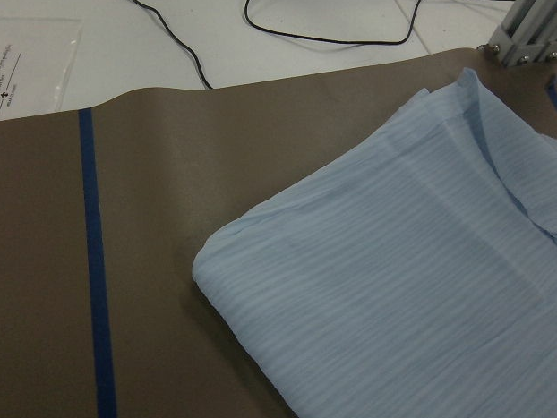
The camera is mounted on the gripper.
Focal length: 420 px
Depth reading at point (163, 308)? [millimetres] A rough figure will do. 258
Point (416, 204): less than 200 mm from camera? No
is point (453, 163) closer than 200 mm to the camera No
